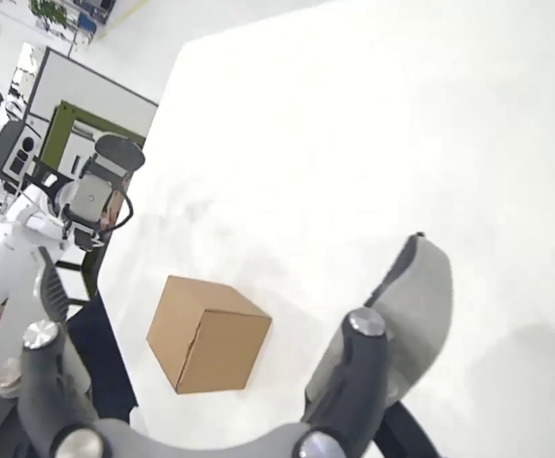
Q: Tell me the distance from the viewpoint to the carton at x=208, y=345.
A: 29cm.
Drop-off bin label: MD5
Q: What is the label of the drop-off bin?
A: The drop-off bin label is MD5.
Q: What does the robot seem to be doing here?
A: It seems to be getting ready to pick up the object on the table with its open gripper.
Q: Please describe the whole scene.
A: A closed brown cardboard box sits on a large white table, with the open jaws of a gripper in the foreground. Another robot arm is at the left edge of the table. Behind it are a green frame, a white panel and part of a room with a pale floor.
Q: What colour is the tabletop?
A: The tabletop is white.
